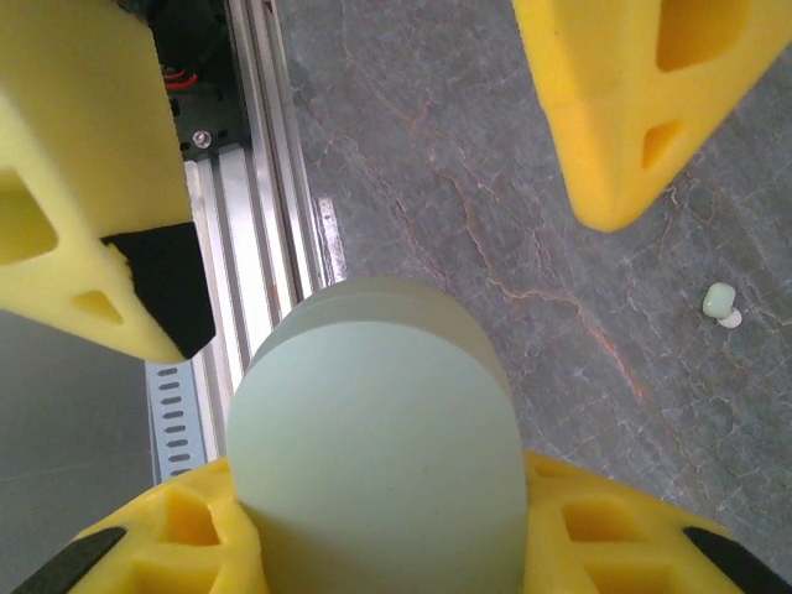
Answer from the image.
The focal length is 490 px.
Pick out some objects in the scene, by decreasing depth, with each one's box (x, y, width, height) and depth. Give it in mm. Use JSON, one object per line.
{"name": "silver aluminum rail", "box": [146, 0, 188, 480], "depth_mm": 371}
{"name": "perforated metal strip", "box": [145, 361, 62, 122], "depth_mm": 368}
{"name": "small white object", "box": [718, 308, 24, 21], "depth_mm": 288}
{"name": "small pale green object", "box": [703, 282, 33, 37], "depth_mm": 287}

